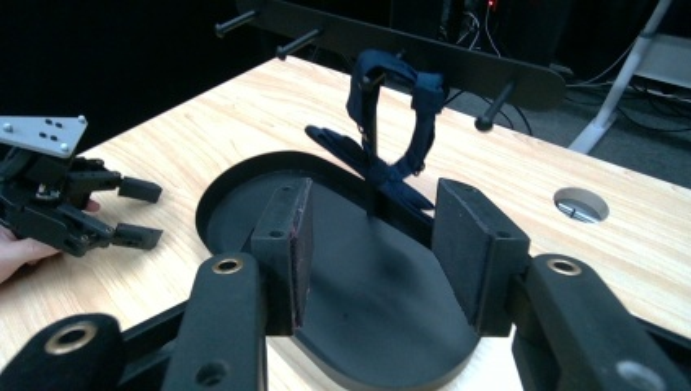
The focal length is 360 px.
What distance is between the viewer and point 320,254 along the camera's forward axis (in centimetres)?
33.2

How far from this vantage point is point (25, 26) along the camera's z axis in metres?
0.683

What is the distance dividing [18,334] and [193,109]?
357 mm

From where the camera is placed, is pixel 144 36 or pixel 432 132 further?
pixel 144 36

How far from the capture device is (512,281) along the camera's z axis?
7.4cm

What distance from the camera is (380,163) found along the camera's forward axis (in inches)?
10.17

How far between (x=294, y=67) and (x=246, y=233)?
0.379 metres

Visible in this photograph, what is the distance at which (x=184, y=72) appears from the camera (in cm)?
101.2

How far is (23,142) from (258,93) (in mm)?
348

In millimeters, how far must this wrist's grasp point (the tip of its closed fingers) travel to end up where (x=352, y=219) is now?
249

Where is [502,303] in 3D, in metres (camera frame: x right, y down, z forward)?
(0.035, 0.024, 0.077)

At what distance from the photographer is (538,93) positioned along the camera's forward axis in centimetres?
18.3

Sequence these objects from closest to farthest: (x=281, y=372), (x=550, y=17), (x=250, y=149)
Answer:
(x=281, y=372)
(x=250, y=149)
(x=550, y=17)

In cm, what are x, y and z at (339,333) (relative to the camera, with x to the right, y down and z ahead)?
(-0.4, 10.9, 27.9)

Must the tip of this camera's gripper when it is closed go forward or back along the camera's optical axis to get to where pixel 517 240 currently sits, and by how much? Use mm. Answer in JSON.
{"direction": "back", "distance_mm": 40}

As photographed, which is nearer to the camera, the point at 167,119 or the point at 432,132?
the point at 432,132

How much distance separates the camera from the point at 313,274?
1.045 feet

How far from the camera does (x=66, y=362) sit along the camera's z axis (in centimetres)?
4.9

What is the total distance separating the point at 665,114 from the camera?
4.962ft

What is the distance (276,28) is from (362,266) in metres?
0.211

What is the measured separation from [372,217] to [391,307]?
99 millimetres

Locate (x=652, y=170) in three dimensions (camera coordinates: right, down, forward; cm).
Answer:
(112.5, -9.1, 128.4)

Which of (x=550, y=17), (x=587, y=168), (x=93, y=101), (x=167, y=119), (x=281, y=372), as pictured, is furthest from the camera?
(x=550, y=17)

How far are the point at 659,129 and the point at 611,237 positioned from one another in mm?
1558

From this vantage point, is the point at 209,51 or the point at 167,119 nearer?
the point at 167,119

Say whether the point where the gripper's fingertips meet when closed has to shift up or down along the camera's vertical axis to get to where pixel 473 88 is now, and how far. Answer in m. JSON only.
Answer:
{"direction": "up", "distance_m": 0.068}

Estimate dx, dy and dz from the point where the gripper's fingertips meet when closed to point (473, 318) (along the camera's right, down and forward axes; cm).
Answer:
(2.1, 2.2, -3.1)
